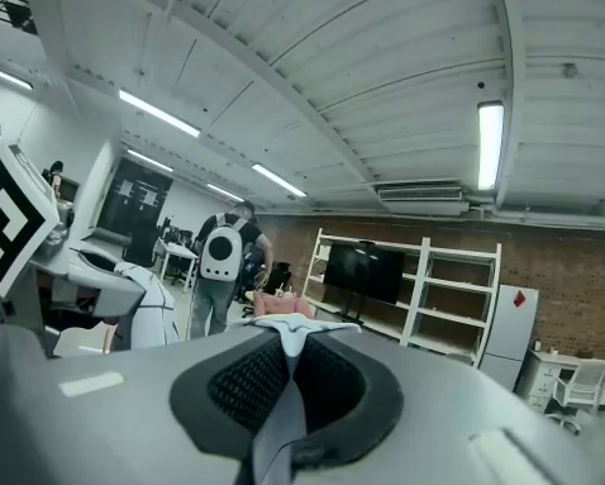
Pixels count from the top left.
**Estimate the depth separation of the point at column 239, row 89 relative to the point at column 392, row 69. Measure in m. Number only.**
0.6

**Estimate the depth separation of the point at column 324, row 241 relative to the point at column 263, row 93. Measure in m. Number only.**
2.2

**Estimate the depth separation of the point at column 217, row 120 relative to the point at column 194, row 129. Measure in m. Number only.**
0.3

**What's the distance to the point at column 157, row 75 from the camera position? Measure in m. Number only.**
1.5

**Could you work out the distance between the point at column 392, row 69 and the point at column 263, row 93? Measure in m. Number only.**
1.3

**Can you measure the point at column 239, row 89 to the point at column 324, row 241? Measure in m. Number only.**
3.0

